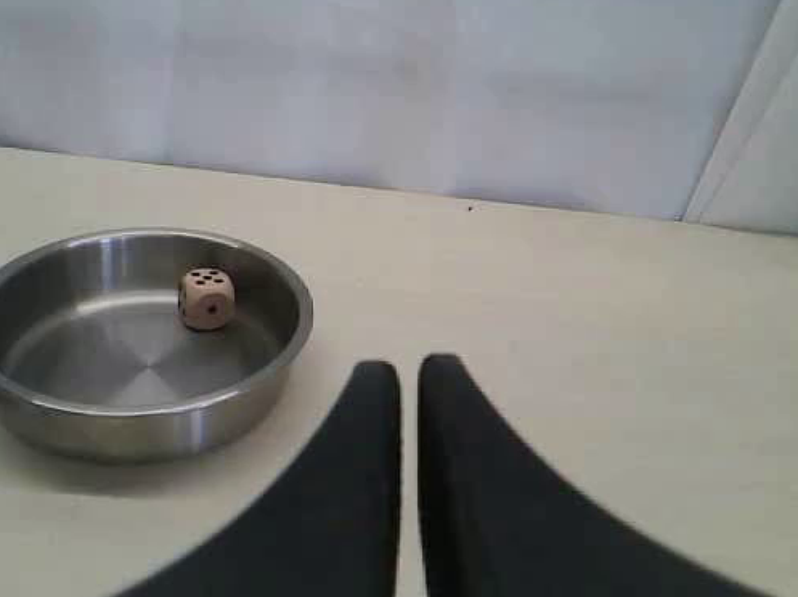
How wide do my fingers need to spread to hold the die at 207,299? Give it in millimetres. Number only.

32

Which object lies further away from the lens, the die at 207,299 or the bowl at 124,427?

die

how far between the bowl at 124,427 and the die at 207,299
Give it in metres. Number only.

0.130

